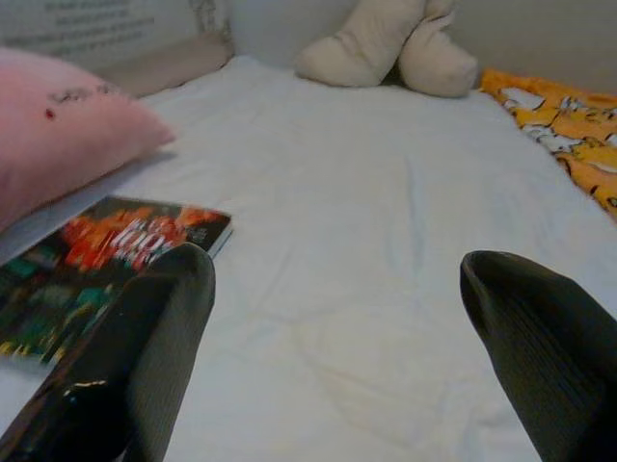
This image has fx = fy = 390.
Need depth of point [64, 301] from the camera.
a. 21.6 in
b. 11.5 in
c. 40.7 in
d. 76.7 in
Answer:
b.
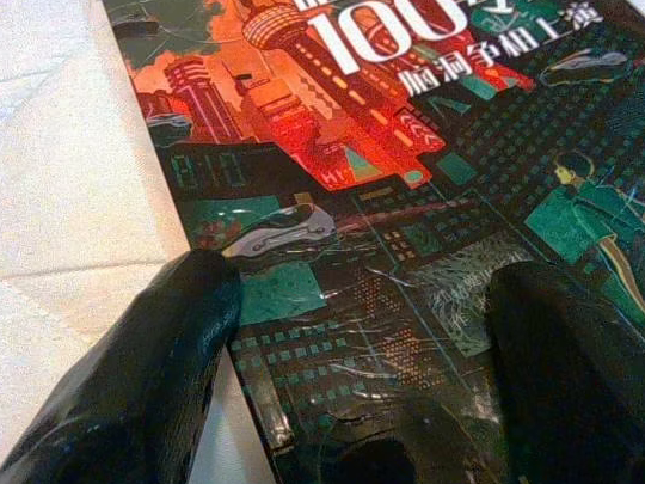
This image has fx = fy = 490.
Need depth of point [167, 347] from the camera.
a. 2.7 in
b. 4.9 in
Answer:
a.
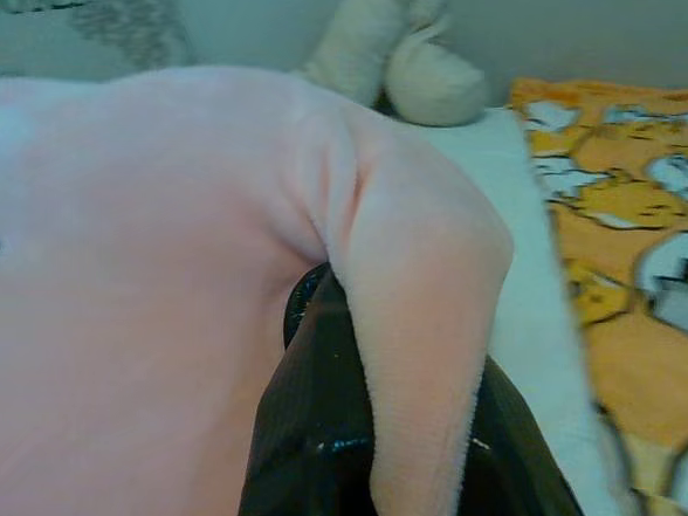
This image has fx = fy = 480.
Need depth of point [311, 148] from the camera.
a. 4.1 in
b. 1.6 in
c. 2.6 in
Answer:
a.
